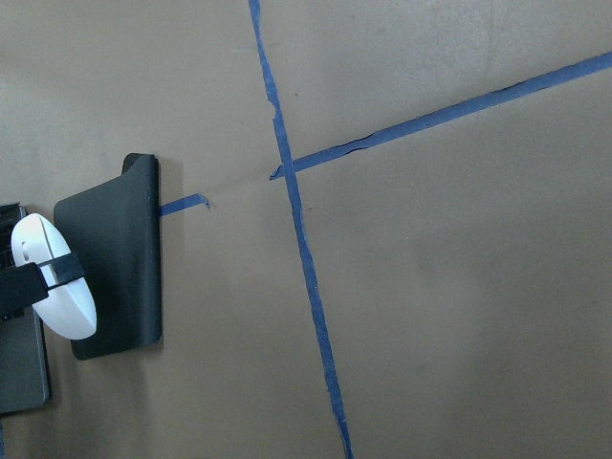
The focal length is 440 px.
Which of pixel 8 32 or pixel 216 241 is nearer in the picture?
pixel 216 241

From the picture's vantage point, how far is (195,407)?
386 millimetres

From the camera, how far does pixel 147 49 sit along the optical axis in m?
0.431

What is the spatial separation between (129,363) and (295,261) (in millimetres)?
196

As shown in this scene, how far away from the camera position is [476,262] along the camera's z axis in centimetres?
30.7

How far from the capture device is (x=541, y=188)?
0.965 ft

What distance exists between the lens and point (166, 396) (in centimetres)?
39.8

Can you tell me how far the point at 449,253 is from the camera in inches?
12.35

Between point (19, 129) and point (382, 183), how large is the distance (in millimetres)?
421

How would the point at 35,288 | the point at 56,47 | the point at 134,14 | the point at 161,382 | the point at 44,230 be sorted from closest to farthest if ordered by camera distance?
the point at 35,288, the point at 44,230, the point at 161,382, the point at 134,14, the point at 56,47

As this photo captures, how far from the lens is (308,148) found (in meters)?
0.360

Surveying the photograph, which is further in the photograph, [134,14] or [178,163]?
[134,14]

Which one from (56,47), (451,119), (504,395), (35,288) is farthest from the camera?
(56,47)

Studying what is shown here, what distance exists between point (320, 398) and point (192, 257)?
0.164 metres

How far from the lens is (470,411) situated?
0.303 metres

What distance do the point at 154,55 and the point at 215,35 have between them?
0.070m

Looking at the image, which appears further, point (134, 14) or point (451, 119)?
point (134, 14)

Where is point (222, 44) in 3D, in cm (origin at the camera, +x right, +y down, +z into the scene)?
(-7.6, -16.5, 39.8)

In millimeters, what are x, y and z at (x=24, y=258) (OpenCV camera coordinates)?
(-239, 26, 373)

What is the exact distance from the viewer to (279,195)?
1.205 ft

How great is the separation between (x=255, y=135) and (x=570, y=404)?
0.303 m

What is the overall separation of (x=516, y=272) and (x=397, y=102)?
149 millimetres

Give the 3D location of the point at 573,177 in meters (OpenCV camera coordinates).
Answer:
(0.173, -0.033, 0.287)
